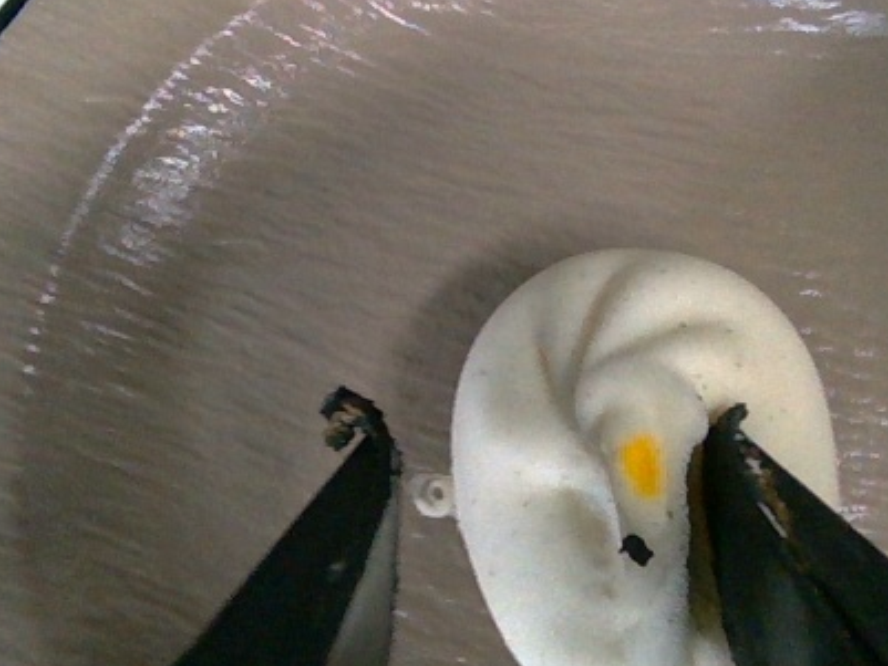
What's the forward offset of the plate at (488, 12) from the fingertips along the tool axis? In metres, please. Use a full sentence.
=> To be level with the plate at (488, 12), the gripper must still advance 0.083 m.
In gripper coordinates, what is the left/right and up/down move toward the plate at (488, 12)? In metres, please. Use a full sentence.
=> Aligning the claw with the plate at (488, 12) in the end effector's frame takes 0.004 m to the left and 0.030 m up.
